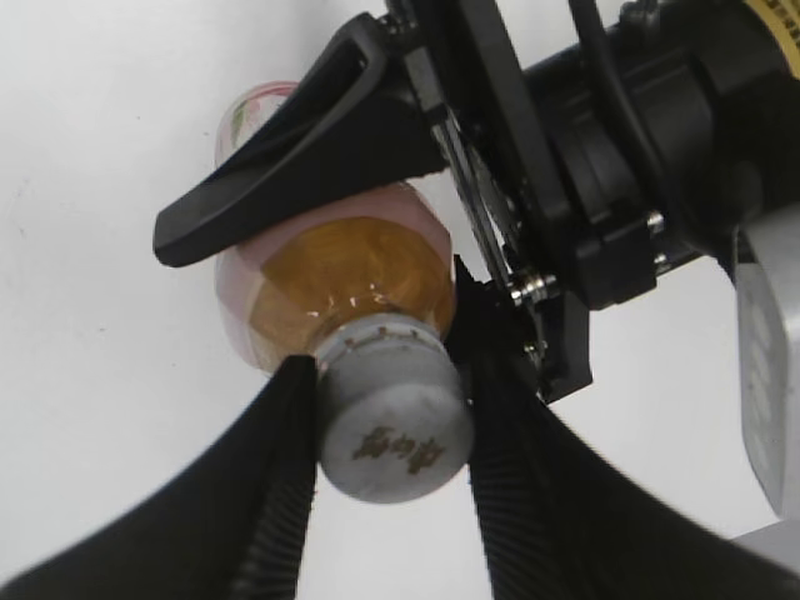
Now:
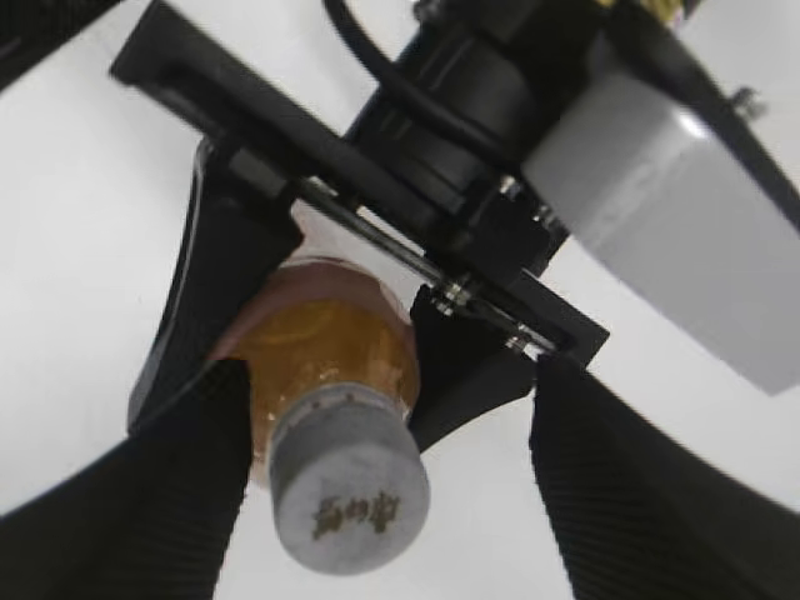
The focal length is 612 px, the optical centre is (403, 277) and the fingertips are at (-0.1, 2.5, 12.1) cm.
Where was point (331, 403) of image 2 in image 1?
[396, 334]
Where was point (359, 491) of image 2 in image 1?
[412, 430]
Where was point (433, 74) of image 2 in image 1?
[640, 78]
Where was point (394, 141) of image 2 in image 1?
[572, 123]
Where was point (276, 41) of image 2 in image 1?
out of view
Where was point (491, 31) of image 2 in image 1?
[709, 71]
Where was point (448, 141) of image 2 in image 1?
[616, 149]
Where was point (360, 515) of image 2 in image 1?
[403, 452]
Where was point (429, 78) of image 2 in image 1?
[635, 80]
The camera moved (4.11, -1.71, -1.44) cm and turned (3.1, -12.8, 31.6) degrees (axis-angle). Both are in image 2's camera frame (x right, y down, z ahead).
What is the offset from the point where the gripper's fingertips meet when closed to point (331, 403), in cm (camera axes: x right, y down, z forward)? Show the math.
Match in image 1: (396, 334)
Lens distortion: small
With the camera's turn undone = (396, 334) rotated by (-3.1, 12.8, -31.6) degrees = (570, 325)
Parallax in x = 570 − 331 = 239 px
Pixels from centre = 570 − 403 = 167 px
Depth = (focal length × move right − pixels from centre × move ahead) / parallax = (612 × 4.11 − 167 × (-1.44)) / 239 = (2515.32 − (-240.48)) / 239 = 2755.8 / 239 = 11.5 cm
Right of the camera = (x − centre x) × depth / focal length = (331 − 403) × 11.5 / 612 = -1.4 cm
Down from the camera = (y − centre y) × depth / focal length = (403 − 277) × 11.5 / 612 = 2.4 cm
From the fingertips = (right, down, depth) − fingertips = (-1.4, 2.4, 11.5) − (-0.1, 2.5, 12.1) = (-1.3, -0.1, -0.6) cm
Between the fingers? yes
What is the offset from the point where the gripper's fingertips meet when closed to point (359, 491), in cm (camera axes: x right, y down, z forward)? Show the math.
Match in image 1: (412, 430)
Lens distortion: small
With the camera's turn undone = (412, 430) rotated by (-3.1, 12.8, -31.6) degrees = (640, 404)
Parallax in x = 640 − 359 = 281 px
Pixels from centre = 640 − 403 = 237 px
Depth = (focal length × move right − pixels from centre × move ahead) / parallax = (612 × 4.11 − 237 × (-1.44)) / 281 = (2515.32 − (-341.28)) / 281 = 2856.6 / 281 = 10.2 cm
Right of the camera = (x − centre x) × depth / focal length = (359 − 403) × 10.2 / 612 = -0.7 cm
Down from the camera = (y − centre y) × depth / focal length = (491 − 277) × 10.2 / 612 = 3.6 cm
From the fingertips = (right, down, depth) − fingertips = (-0.7, 3.6, 10.2) − (-0.1, 2.5, 12.1) = (-0.6, 1.1, -1.9) cm
Between the fingers? yes
